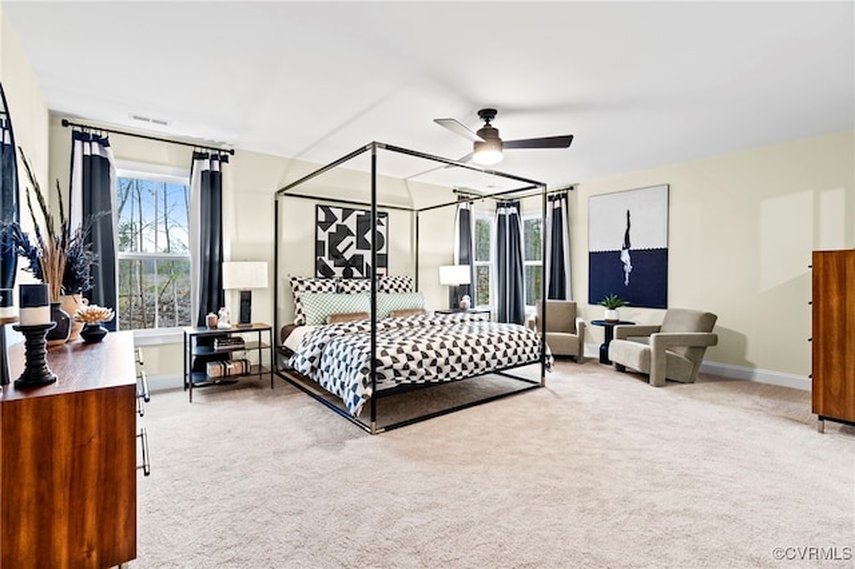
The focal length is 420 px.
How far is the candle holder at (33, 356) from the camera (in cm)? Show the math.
Endpoints: (32, 324), (36, 388)
Physical size ≈ 22.2 cm
Size in pixels = √((36 − 32)² + (388 − 324)²) = 64 px
Distance = focal length × physical size ÷ size in pixels = 420 × 22.2 ÷ 64 = 145.7 cm
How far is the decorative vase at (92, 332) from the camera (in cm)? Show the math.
Endpoints: (80, 333), (107, 333)
Physical size ≈ 15.9 cm
Size in pixels = 107 − 80 = 27 px
Distance = focal length × physical size ÷ size in pixels = 420 × 15.9 ÷ 27 = 247.3 cm
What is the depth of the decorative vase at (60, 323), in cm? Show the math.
Endpoints: (60, 303), (55, 344)
Physical size ≈ 23.3 cm
Size in pixels = √((60 − 55)² + (344 − 303)²) = 41 px
Distance = focal length × physical size ÷ size in pixels = 420 × 23.3 ÷ 41 = 238.7 cm
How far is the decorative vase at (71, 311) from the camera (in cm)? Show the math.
Endpoints: (71, 294), (74, 341)
Physical size ≈ 28.0 cm
Size in pixels = √((74 − 71)² + (341 − 294)²) = 47 px
Distance = focal length × physical size ÷ size in pixels = 420 × 28.0 ÷ 47 = 250.2 cm
